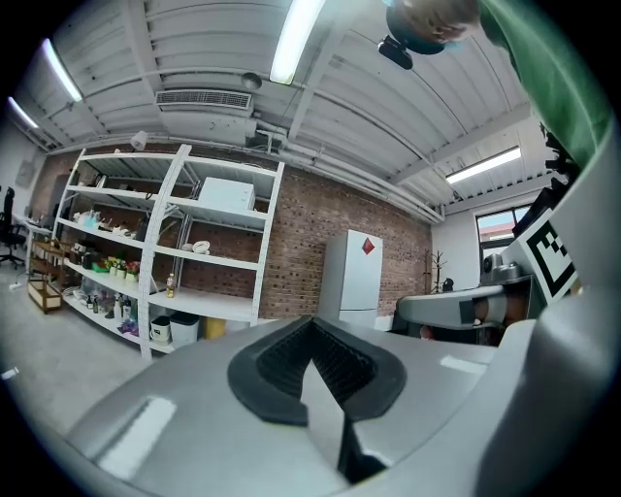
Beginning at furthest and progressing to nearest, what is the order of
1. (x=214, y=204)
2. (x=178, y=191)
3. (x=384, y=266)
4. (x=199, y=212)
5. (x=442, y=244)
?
(x=442, y=244), (x=384, y=266), (x=178, y=191), (x=199, y=212), (x=214, y=204)

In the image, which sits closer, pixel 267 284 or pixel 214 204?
pixel 214 204

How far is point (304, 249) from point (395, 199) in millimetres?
1947

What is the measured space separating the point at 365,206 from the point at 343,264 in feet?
4.628

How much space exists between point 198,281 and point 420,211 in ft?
12.945

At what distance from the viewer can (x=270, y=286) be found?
5.707 ft

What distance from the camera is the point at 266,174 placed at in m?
1.194

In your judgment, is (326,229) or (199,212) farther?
(326,229)

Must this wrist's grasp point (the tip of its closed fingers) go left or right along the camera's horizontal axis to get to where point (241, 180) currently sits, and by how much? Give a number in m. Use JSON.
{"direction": "left", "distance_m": 0.696}

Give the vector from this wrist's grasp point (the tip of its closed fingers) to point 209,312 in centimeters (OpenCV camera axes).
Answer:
(-76.5, 44.5, 82.8)

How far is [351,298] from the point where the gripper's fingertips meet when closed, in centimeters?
145.1

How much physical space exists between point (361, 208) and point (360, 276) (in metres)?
1.339

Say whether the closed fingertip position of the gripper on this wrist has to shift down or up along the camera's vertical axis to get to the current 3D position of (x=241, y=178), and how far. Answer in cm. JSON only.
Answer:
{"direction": "up", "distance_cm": 74.1}

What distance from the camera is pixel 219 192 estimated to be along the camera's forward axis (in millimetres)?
1091

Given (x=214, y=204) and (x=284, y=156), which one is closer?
(x=214, y=204)

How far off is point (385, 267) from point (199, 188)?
3045 millimetres

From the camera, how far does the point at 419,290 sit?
2701mm

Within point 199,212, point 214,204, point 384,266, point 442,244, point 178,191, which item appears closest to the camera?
point 214,204

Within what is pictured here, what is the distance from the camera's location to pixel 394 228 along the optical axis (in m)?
2.576

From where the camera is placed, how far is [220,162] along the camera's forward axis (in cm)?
107.0

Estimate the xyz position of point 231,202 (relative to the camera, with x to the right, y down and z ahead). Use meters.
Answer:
(-0.641, -0.372, 1.111)

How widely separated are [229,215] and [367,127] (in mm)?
1943

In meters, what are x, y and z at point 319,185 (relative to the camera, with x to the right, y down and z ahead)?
(0.172, -0.928, 2.120)

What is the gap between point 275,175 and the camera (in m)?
1.219

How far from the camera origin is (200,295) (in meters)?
1.237

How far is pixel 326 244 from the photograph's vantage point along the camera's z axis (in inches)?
80.57

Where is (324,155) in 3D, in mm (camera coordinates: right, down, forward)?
(208, -1172, 1696)
